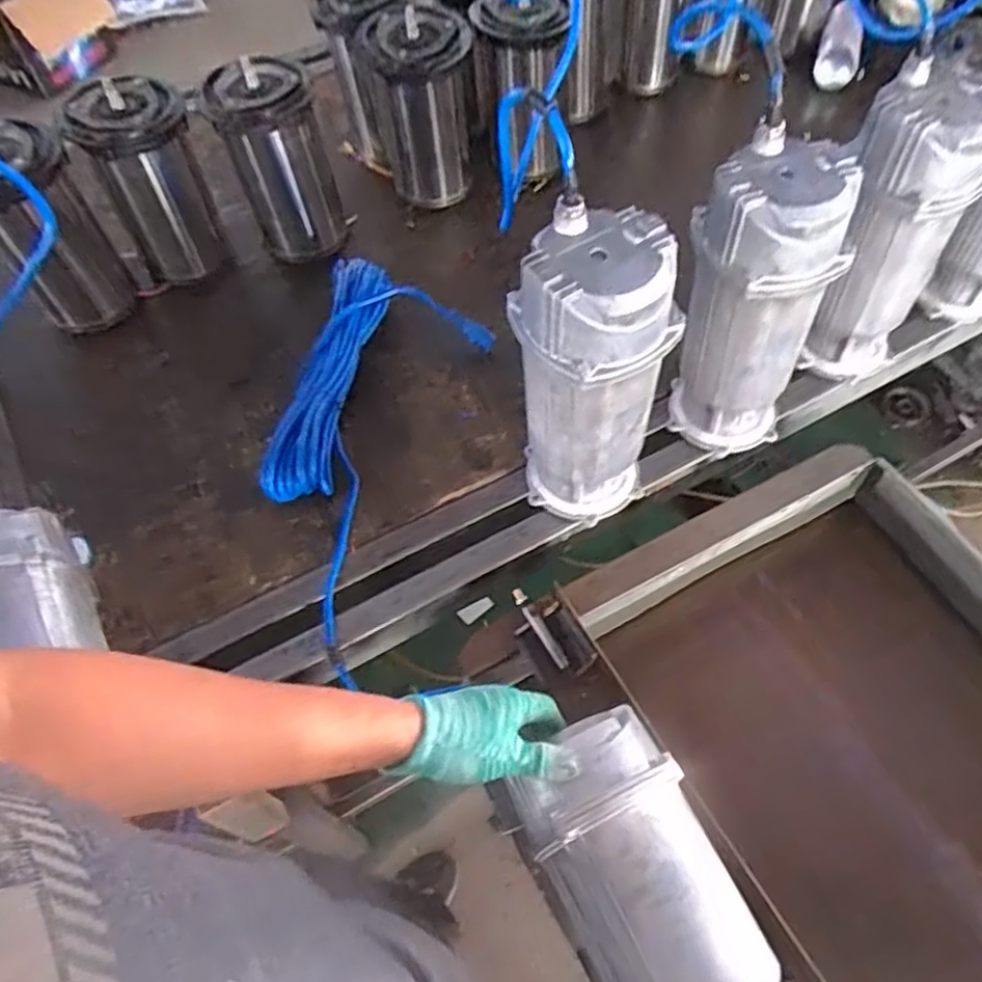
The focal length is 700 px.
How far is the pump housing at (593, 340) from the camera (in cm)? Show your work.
Endpoints: (633, 207), (541, 508)
Real size ≈ 30.3 cm
Apparent size = √((633 − 541)² + (508 − 207)²) = 315 px
Depth = focal length × real size ÷ apparent size = 700 × 30.3 ÷ 315 = 67.3 cm
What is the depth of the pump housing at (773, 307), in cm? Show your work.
Endpoints: (826, 139), (686, 441)
Real size ≈ 34.4 cm
Apparent size = √((826 − 686)² + (441 − 139)²) = 333 px
Depth = focal length × real size ÷ apparent size = 700 × 34.4 ÷ 333 = 72.3 cm
